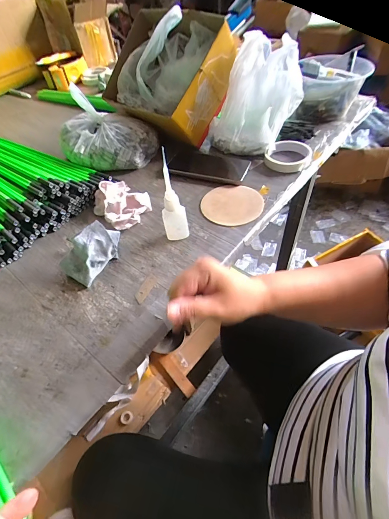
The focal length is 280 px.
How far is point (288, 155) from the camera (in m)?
0.536
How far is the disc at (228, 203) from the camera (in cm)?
49.1
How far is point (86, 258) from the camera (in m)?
0.389
